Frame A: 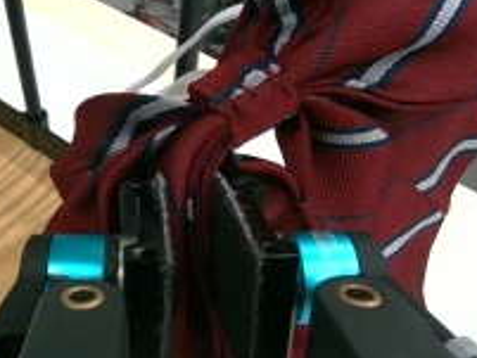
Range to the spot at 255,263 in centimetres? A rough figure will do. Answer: 8
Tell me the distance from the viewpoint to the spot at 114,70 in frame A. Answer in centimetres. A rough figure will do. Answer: 34
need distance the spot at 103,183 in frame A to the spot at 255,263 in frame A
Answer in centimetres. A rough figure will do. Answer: 4
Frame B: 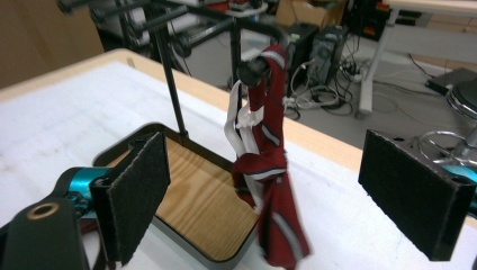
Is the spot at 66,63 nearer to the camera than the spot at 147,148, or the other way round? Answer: spot at 147,148
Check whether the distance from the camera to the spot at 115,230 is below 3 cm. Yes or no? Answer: No
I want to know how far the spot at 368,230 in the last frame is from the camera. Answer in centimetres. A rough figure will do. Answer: 25
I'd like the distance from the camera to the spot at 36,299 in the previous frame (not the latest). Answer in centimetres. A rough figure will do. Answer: 7
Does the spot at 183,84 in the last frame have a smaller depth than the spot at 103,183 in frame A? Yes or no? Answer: No
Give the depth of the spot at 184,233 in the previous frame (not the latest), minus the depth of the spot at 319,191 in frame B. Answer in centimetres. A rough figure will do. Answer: -19
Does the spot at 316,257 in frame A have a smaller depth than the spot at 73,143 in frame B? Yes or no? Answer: Yes
